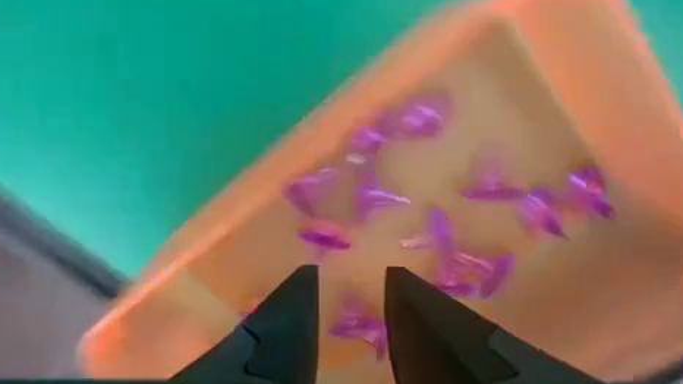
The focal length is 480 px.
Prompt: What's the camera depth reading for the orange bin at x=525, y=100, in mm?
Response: Roughly 180 mm.

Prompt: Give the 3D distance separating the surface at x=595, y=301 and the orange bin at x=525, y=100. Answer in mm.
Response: 86 mm or so.

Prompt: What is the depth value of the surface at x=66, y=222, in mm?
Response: The depth is 196 mm.

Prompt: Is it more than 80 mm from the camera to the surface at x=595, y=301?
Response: yes

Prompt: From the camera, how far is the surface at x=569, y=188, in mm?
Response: Estimated at 194 mm.

